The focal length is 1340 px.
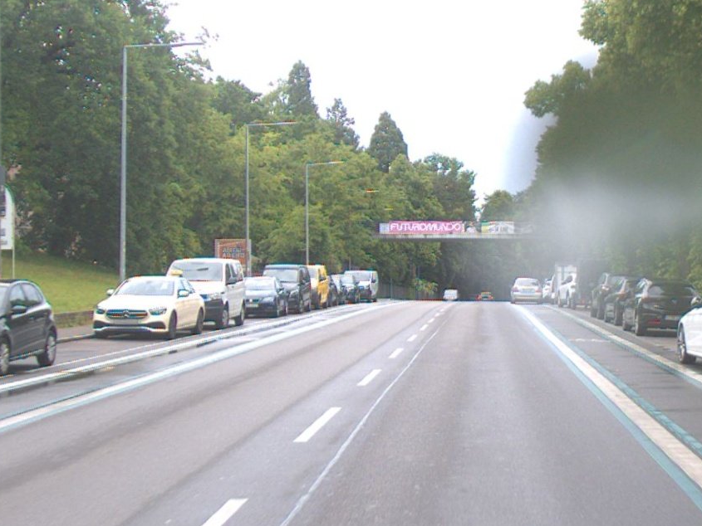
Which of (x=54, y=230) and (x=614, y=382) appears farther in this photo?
(x=54, y=230)

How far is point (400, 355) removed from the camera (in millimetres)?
23479

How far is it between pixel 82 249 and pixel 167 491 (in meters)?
61.5

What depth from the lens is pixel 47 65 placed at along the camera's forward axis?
2303 inches

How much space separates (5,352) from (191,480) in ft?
40.3

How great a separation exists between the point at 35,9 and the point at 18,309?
3902cm

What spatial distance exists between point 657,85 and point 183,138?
2500 centimetres

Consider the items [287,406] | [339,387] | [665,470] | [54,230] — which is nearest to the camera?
[665,470]

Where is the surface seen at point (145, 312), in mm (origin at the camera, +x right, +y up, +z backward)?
(-4786, -1117, -32410)

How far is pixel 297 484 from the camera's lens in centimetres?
955

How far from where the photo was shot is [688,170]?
41636 millimetres

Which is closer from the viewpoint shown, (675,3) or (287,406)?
(287,406)

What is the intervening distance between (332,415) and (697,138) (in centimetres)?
3006

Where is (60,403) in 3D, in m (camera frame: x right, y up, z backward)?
(-3.39, -1.58, -16.27)

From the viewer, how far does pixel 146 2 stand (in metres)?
60.5

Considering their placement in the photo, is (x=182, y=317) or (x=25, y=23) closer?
(x=182, y=317)

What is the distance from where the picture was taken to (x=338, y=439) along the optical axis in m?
12.0

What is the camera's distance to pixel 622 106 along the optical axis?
5047 cm

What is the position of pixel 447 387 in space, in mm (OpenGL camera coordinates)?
(1227, -1519, -17072)

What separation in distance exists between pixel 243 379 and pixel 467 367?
3.54 m

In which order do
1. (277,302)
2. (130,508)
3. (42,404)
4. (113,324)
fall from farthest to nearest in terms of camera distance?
1. (277,302)
2. (113,324)
3. (42,404)
4. (130,508)

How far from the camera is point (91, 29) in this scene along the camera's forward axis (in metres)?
53.6

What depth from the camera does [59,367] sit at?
23.1 m
